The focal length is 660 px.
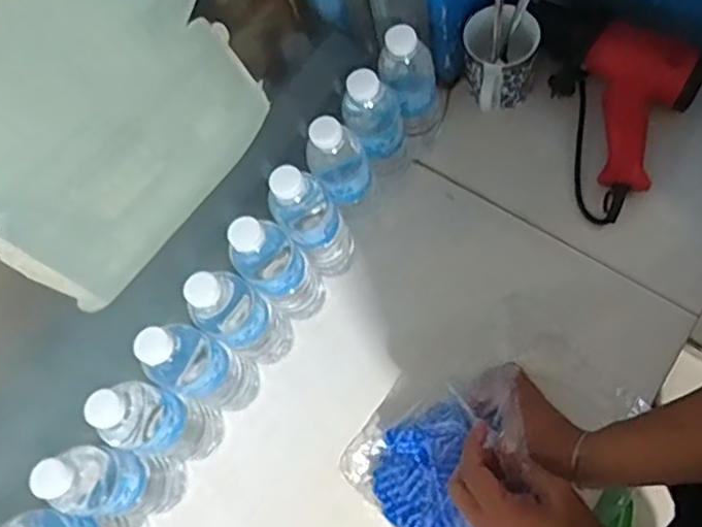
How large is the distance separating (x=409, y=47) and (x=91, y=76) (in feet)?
1.096

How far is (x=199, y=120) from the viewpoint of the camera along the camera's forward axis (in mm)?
547

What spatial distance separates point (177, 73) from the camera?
1.637 ft

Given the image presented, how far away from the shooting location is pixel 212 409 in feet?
2.434

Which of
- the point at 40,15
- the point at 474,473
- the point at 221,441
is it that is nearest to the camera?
the point at 40,15

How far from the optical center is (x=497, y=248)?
30.24 inches

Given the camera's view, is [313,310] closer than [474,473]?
No

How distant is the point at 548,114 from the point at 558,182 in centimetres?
9.2

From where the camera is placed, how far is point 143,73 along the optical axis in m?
0.471

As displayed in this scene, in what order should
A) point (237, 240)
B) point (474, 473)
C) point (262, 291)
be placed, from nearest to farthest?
point (474, 473) < point (237, 240) < point (262, 291)

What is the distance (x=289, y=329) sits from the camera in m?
0.784

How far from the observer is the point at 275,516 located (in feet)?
2.345

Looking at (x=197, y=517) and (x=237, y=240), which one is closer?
(x=237, y=240)

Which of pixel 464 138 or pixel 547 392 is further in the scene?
pixel 464 138

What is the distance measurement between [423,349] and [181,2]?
0.435 metres

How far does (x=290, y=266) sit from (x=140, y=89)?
24.3 centimetres

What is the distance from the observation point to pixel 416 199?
31.72 inches

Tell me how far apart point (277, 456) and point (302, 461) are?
1.11 inches

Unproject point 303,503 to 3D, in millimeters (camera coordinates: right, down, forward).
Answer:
(-48, 252, 713)

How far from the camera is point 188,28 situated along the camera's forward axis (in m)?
0.479

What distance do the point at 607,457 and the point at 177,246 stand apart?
0.425m

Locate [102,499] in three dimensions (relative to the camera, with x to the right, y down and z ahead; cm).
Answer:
(-21.3, 20.4, 60.3)

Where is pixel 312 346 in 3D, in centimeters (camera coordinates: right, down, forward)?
(-4.2, 9.4, 76.7)
